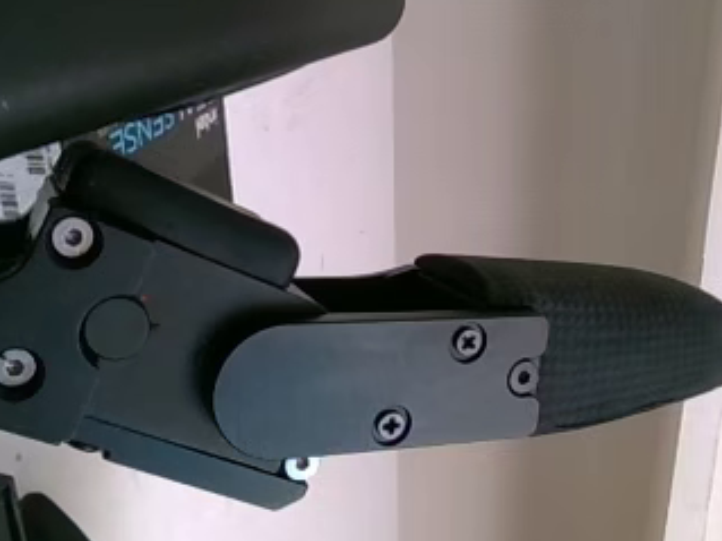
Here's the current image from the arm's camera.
Between the surface at (394, 220) and the surface at (209, 539), the one more in the foreground is the surface at (209, 539).
Measured point to point, the surface at (664, 7) and the surface at (394, 220) are 17 cm apart.
The picture puts the surface at (664, 7) at a depth of 38 cm.
The surface at (648, 186) has a depth from the camera of 42 cm.
